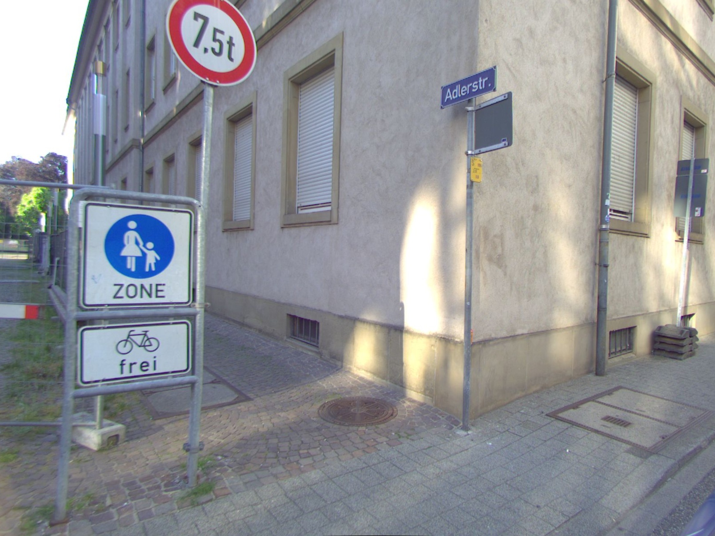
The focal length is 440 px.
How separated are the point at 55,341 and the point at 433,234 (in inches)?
250

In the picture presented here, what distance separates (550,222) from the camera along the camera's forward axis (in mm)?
4810

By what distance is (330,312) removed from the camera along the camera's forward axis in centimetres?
596

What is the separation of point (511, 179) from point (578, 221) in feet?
4.69

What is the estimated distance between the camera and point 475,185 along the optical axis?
13.1 feet

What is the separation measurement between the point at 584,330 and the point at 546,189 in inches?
72.6

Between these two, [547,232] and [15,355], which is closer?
[547,232]

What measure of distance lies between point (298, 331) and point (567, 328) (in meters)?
3.86

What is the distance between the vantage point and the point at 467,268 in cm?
391

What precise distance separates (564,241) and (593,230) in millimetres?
746

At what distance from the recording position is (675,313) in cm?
734

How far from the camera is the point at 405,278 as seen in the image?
4786mm

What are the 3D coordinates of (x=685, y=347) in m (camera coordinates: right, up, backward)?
(4.95, -1.15, -6.47)

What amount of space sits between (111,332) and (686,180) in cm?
986

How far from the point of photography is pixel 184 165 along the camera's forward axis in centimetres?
1184

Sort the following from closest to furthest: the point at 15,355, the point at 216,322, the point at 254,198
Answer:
1. the point at 15,355
2. the point at 254,198
3. the point at 216,322

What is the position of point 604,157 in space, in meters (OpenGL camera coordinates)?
(3.16, 1.37, -5.52)

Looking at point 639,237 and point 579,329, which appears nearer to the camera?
point 579,329

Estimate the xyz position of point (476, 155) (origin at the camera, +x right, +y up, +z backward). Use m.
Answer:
(1.09, 0.99, -3.99)

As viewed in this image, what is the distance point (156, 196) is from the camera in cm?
1453

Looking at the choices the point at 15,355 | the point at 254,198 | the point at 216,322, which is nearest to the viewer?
the point at 15,355

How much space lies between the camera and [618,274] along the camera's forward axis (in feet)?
19.4

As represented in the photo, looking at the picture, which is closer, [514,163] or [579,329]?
[514,163]
